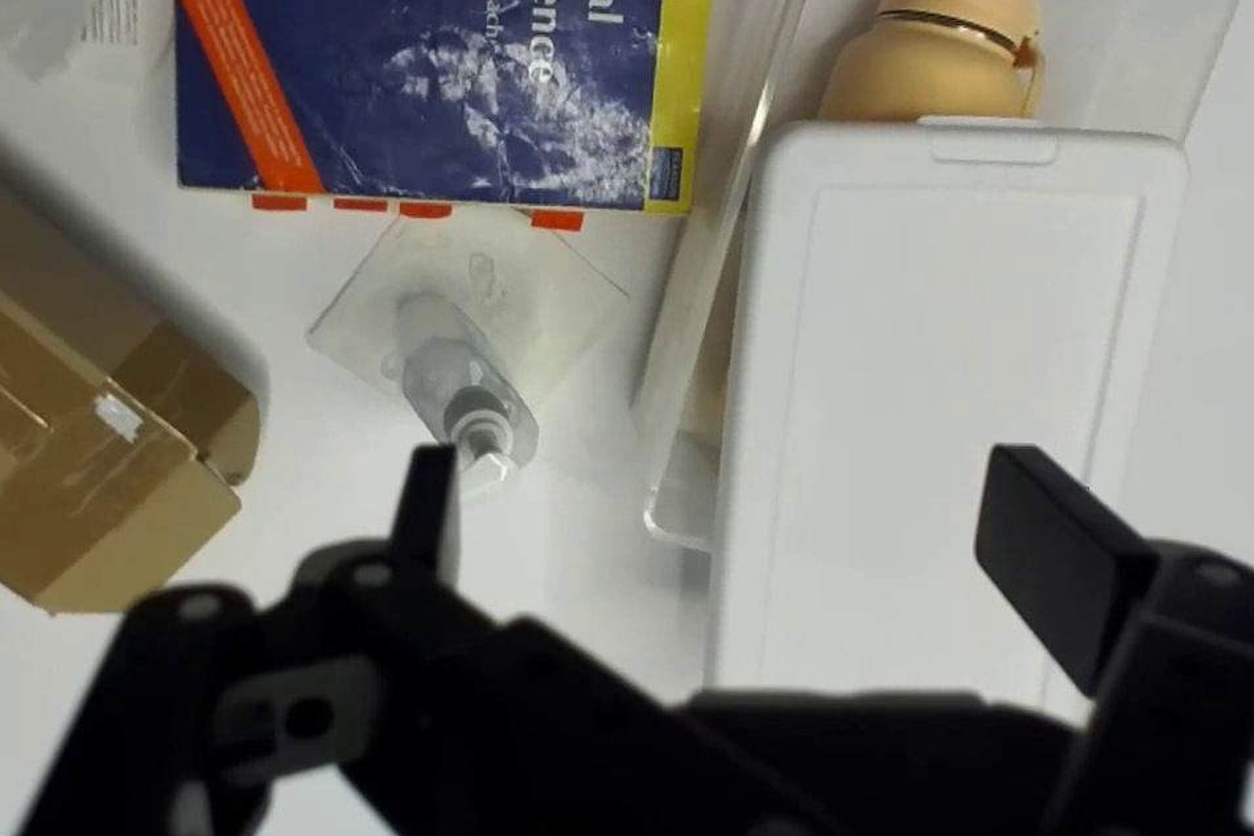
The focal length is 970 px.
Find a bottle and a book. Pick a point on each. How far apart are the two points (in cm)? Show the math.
Bottle: at (458, 391), depth ≈ 41.6 cm
Book: at (441, 38), depth ≈ 44.3 cm
Gap in the image plane ≈ 16.1 cm
Depth gap = 44.3 - 41.6 = 2.7 cm
Straight-line distance = √(gap in the image plane² + depth gap²) = √(16.1² + 2.7²) = 16.3 cm
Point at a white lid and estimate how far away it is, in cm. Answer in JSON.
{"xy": [957, 256], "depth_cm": 42.4}
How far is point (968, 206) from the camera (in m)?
0.42
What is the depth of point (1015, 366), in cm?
44.4
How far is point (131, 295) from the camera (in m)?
0.46
